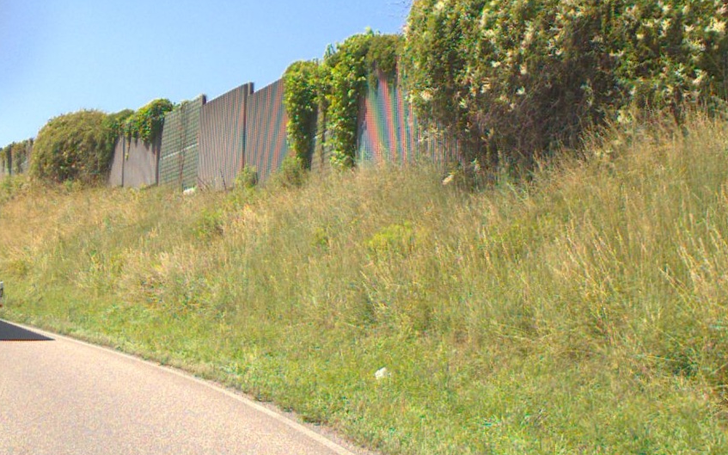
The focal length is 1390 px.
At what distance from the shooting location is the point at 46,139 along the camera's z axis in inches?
2564

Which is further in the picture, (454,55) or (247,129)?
(247,129)

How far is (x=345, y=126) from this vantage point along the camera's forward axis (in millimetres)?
36739

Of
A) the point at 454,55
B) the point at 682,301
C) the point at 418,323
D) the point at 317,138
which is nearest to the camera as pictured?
the point at 682,301

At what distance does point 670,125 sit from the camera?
20655mm

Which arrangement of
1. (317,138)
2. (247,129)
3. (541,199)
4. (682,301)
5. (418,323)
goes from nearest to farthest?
(682,301), (418,323), (541,199), (317,138), (247,129)

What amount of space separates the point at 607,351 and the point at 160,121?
43096 millimetres

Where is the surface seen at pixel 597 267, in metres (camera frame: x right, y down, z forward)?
(2.48, 0.41, 15.25)

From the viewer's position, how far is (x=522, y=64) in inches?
864

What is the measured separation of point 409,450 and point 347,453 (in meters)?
0.62

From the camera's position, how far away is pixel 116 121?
60.7m

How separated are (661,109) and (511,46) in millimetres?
2854

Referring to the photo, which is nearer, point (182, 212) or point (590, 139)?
point (590, 139)

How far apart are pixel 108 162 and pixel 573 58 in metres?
42.9

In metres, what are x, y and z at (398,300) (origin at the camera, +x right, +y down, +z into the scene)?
(0.47, 1.00, 20.01)

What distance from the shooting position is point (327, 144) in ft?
122

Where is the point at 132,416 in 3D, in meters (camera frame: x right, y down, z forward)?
(-2.35, 1.84, 13.97)

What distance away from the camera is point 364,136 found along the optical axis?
3631 cm

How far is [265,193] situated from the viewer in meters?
37.7

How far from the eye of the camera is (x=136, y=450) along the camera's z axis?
11.5m

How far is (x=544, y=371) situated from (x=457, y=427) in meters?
2.49

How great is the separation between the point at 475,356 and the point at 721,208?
3754mm

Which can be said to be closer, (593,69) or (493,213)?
(493,213)
